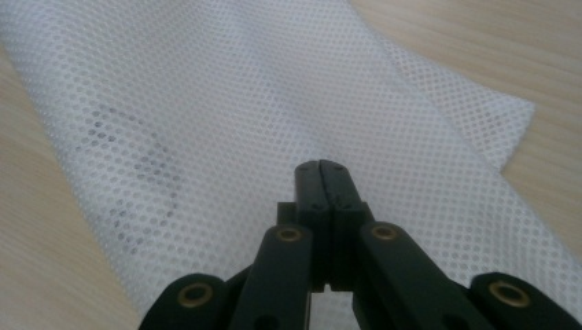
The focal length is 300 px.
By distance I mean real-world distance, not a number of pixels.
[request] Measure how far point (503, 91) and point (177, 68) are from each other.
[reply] 189 mm.
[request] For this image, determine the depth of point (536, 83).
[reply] 176 mm.
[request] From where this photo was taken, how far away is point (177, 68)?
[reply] 163 mm.
